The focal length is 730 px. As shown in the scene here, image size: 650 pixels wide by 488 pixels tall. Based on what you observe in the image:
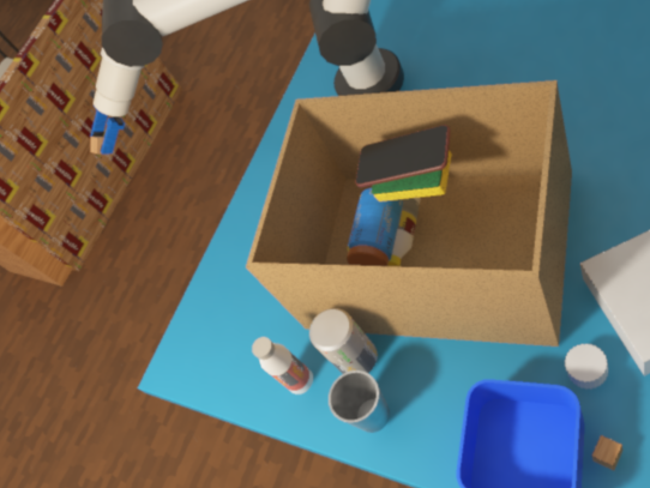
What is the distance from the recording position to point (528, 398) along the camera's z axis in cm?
100.0

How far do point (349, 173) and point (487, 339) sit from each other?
0.404 meters

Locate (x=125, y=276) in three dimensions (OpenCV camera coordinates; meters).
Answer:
(-0.647, 0.105, 2.395)

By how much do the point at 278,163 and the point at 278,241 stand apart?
0.386ft

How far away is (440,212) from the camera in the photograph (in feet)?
3.993

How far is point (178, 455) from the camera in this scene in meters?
1.998

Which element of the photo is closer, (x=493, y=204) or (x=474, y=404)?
(x=474, y=404)

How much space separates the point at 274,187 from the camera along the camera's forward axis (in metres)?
1.086

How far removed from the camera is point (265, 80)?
261.7 centimetres

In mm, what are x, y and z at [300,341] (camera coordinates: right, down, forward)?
(-40, 158, 1199)

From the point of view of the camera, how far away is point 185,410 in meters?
2.059

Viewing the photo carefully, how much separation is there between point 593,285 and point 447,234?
255 millimetres

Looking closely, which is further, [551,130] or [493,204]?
[493,204]

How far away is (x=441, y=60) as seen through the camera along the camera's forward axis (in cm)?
138.9

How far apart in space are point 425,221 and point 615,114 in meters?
0.356

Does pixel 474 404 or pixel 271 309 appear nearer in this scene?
pixel 474 404

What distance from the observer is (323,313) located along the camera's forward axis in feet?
3.489

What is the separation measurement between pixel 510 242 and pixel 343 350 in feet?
1.052

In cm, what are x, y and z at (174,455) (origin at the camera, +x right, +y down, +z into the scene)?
(-40.6, 56.9, 200.2)

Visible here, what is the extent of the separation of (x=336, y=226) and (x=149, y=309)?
1176 millimetres

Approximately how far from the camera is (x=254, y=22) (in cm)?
280.7
